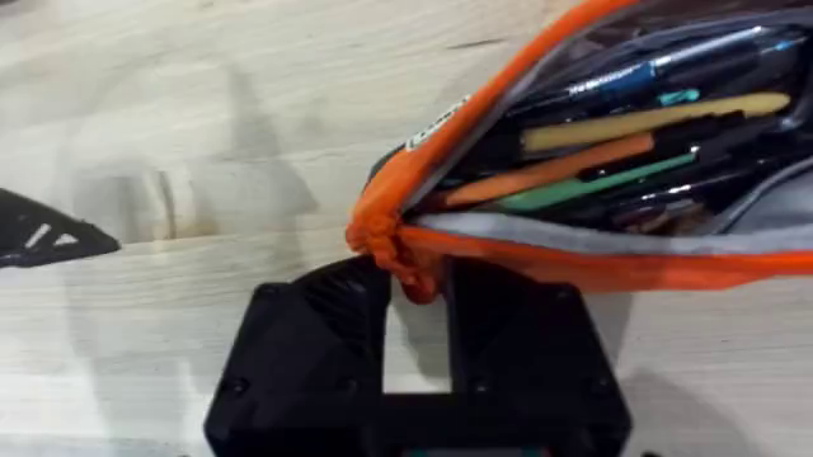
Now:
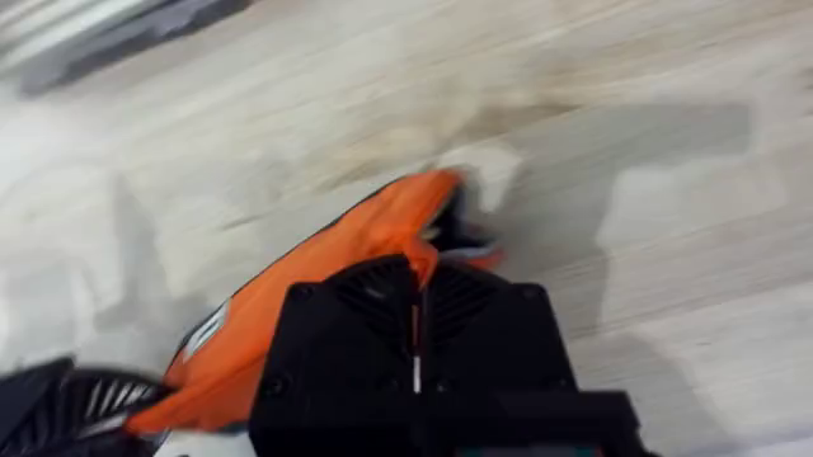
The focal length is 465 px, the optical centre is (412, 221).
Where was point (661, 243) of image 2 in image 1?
out of view
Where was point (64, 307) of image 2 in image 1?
[228, 121]
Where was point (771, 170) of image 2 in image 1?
out of view
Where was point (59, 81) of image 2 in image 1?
out of view
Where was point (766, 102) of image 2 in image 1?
out of view
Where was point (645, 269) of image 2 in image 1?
out of view
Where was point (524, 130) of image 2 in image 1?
out of view
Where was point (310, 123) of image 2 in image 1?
out of view
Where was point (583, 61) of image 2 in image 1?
out of view
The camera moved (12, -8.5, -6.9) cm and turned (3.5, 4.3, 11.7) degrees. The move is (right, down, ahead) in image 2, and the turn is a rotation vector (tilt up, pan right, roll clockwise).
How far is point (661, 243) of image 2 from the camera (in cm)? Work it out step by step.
Match in image 1: out of view, so can't triangulate
Estimated depth ≈ 28.1 cm
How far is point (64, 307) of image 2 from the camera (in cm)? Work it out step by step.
Match in image 1: (228, 121)
Lens distortion: small
Corrected for the turn = (228, 121) rotated by (-3.5, -4.3, -11.7) degrees = (174, 191)
Parallax in y = 191 − 307 = -116 px
Pixels from centre = 191 − 221 = -30 px
Depth = (focal length × move down − pixels from centre × move ahead) / parallax = (465 × (-8.5) − (-30) × (-6.9)) / (-116) = (-3952.5 − 207) / (-116) = -4159.5 / (-116) = 35.9 cm
